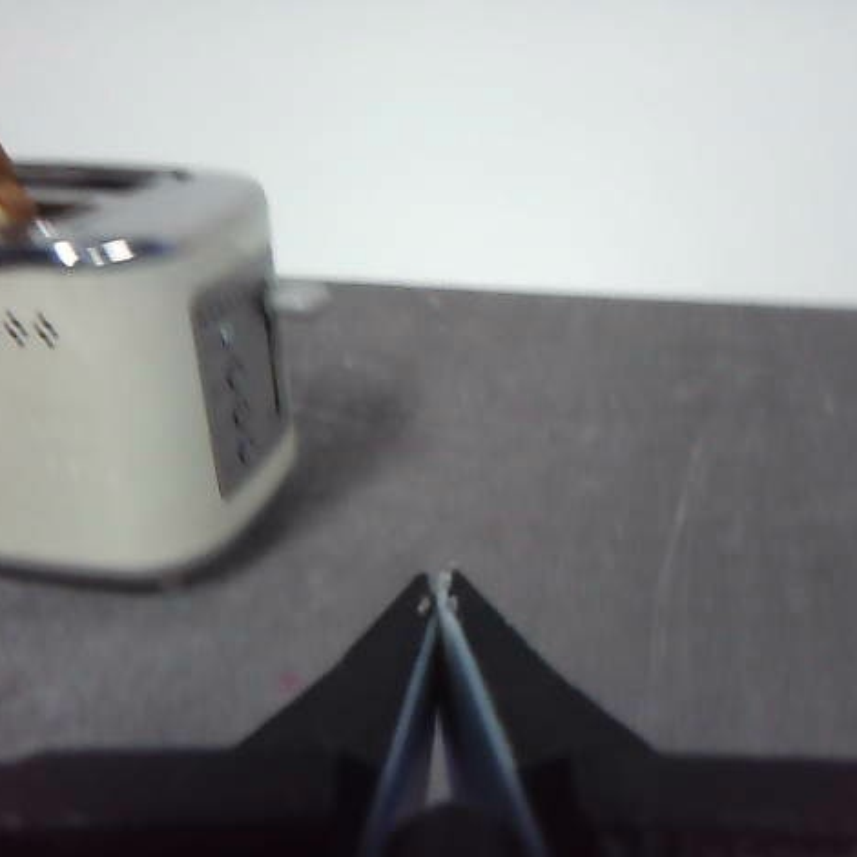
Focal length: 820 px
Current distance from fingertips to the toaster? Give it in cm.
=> 27.7 cm
